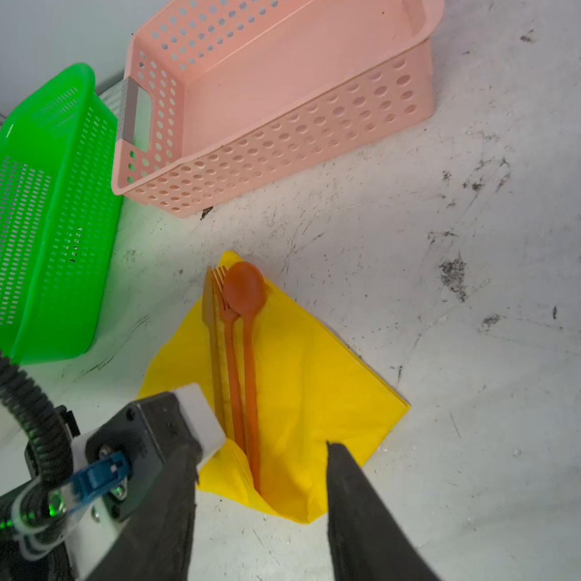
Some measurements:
- Relative to the gripper, is the yellow napkin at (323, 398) on the left?
- no
- What's the distance between the gripper's fingertips and the spoon at (246, 281)?
- 21 centimeters
- Forward distance along the gripper's pointing direction, fingertips to the yellow napkin?
- 12 centimeters
